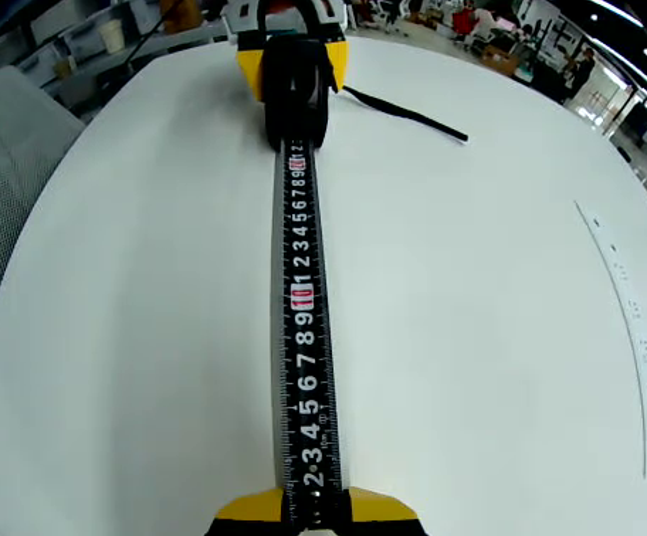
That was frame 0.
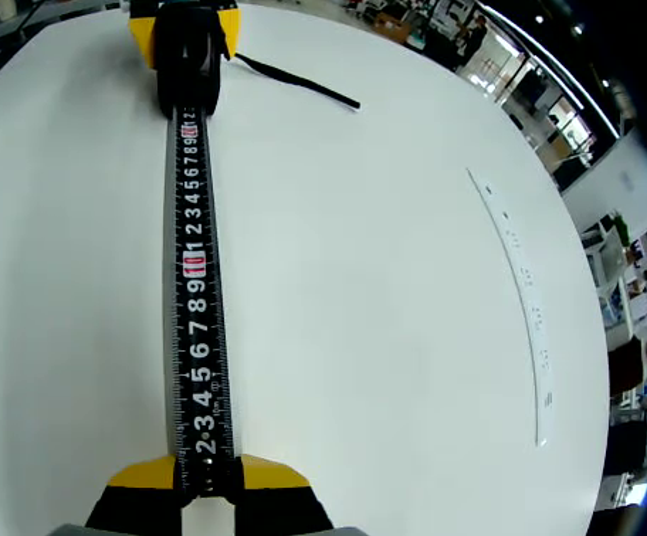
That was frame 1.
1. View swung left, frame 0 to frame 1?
no
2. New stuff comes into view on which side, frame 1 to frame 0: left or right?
left
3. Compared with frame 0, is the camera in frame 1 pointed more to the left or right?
right
